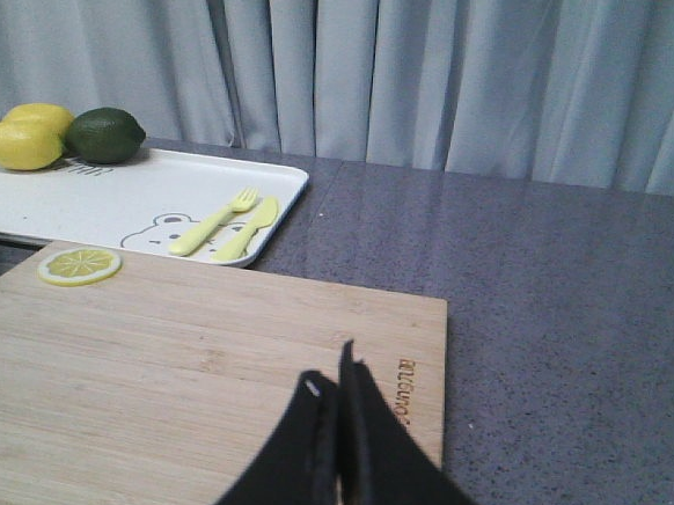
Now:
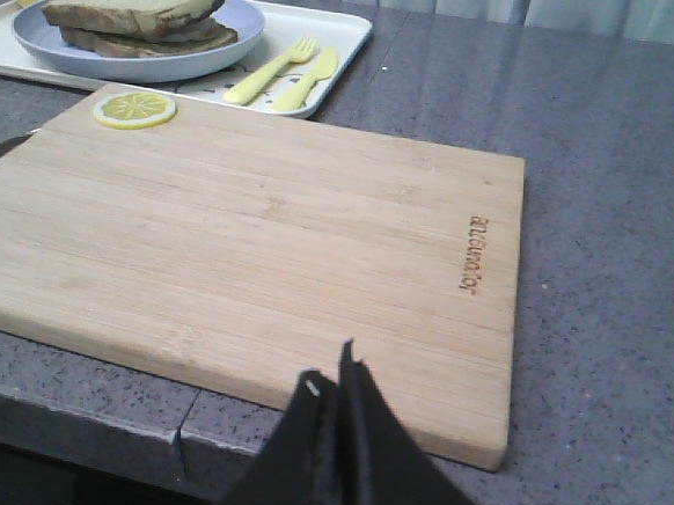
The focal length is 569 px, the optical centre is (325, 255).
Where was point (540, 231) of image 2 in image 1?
[465, 369]
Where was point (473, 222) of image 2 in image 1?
[401, 366]
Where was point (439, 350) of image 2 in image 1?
hidden
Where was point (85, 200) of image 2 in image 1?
[23, 363]
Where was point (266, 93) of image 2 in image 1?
[210, 242]
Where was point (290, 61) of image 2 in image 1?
[233, 211]
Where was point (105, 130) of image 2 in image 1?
[50, 288]
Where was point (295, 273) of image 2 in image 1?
[231, 429]
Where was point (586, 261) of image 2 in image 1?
[508, 398]
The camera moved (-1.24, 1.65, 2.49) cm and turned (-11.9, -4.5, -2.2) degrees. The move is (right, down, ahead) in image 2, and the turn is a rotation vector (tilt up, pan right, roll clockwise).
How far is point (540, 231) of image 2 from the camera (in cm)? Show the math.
Match in image 1: (465, 369)
Lens distortion: small
Without the rotation = (465, 369) rotated by (11.9, 4.5, 2.2) degrees = (508, 257)
Disparity in x = 508 - 540 = -32 px
Pixels from centre = 508 - 325 = 183 px
Depth = (focal length * move right - pixels from centre * move ahead) / disparity = (569 * (-1.24) - 183 * 2.49) / (-32) = (-705.56 - 455.67) / (-32) = -1161.23 / (-32) = 36.3 cm
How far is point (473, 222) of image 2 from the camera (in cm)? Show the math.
Match in image 1: (401, 366)
Lens distortion: small
Without the rotation = (401, 366) rotated by (11.9, 4.5, 2.2) degrees = (443, 251)
Disparity in x = 443 - 473 = -30 px
Pixels from centre = 443 - 325 = 118 px
Depth = (focal length * move right - pixels from centre * move ahead) / disparity = (569 * (-1.24) - 118 * 2.49) / (-30) = (-705.56 - 293.82) / (-30) = -999.38 / (-30) = 33.3 cm
